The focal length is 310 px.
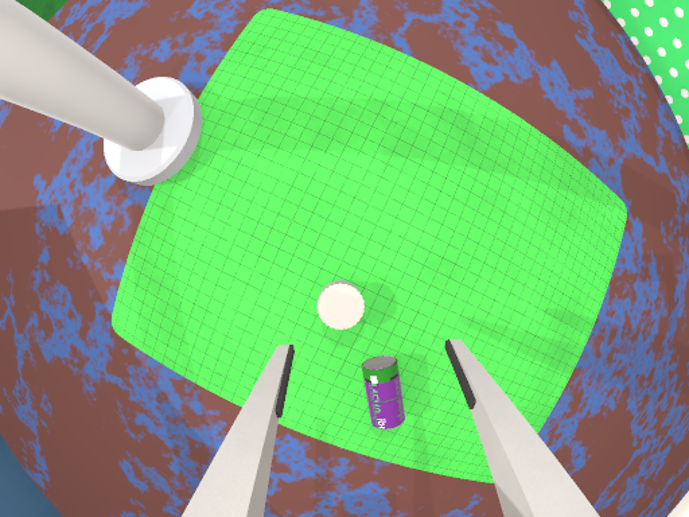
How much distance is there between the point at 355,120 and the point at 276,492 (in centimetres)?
32.9

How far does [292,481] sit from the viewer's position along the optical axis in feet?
0.762

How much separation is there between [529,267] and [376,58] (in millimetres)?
211

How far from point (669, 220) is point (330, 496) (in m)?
0.493

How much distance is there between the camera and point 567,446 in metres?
0.242

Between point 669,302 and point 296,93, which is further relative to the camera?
point 669,302

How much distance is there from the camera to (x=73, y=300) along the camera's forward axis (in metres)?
0.219

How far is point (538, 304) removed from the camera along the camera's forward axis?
9.06 inches

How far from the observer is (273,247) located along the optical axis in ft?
0.726

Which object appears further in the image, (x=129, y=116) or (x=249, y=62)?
(x=249, y=62)

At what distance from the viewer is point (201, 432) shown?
228 mm

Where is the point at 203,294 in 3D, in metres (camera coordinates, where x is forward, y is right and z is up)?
(0.221, -0.106, -0.027)

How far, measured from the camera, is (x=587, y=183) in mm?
228

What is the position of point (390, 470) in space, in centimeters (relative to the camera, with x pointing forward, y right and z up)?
(23.5, 4.1, -18.9)

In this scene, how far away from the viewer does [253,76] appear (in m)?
0.215

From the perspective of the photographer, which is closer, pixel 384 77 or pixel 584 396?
pixel 384 77

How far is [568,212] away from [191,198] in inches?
12.41
